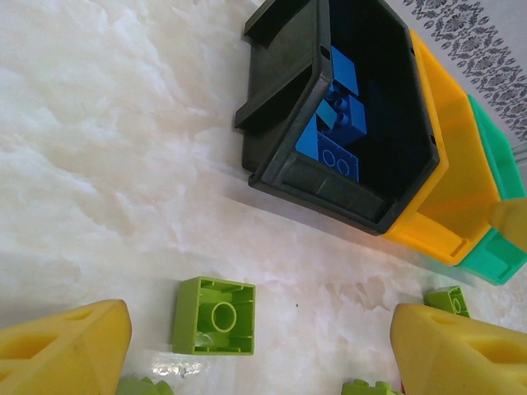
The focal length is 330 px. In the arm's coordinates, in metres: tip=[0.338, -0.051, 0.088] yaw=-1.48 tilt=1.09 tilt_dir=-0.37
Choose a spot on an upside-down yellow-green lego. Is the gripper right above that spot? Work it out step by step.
Upside-down yellow-green lego: at (214, 315)
Spot straight below the gripper: (153, 332)
Error right in the picture ≈ 0.023 m
Error up in the picture ≈ 0.007 m
Picture right, in the arm's axes = (cos(yaw), sin(yaw)) = (cos(-1.48), sin(-1.48)) = (0.091, -0.996)
Picture up, in the arm's axes = (-sin(yaw), cos(yaw)) = (0.996, 0.091)
Move = error right × picture right + error up × picture up = 0.023 × (0.091, -0.996) + 0.007 × (0.996, 0.091) = (0.009, -0.022) m
Target = tip + move = (0.338, -0.051) + (0.009, -0.022) = (0.347, -0.073) m
Distance to move = √(0.009² + (-0.022)²) = 0.024 m
Lined up (within 0.02 m)? 0.024 ≥ 0.02, so no
